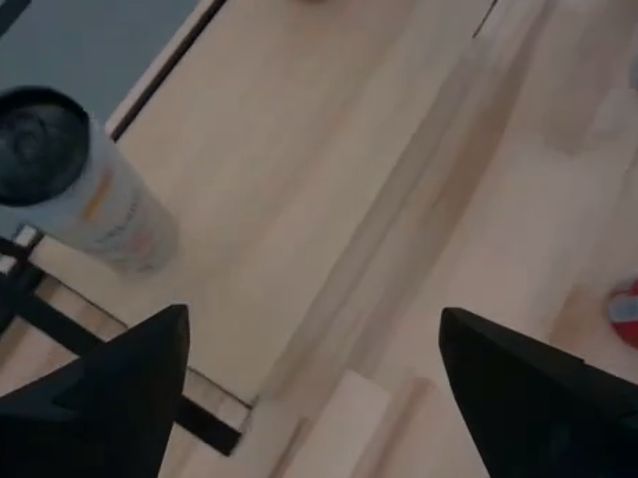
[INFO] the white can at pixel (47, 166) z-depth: 0.18 m.
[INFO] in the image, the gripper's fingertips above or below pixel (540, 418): Above.
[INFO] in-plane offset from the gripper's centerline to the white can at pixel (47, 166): 0.11 m left / 0.03 m up.
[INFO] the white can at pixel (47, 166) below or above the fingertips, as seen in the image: Above.
